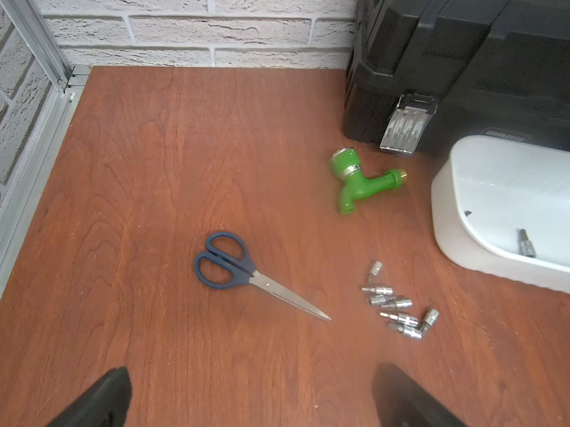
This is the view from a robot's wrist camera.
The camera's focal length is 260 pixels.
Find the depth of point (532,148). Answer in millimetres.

Seen from the camera, point (532,148) lies at a depth of 388 millimetres.

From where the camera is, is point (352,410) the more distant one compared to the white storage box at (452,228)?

no

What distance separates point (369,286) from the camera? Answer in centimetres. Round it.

Looking through the camera, point (369,286) is about 32 centimetres away.

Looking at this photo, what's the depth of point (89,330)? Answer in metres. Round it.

From the viewpoint of this photo, point (89,330) is 0.25 metres away.

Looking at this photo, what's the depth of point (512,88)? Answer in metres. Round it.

Point (512,88) has a depth from the camera of 0.34 metres.

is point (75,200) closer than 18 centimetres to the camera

no

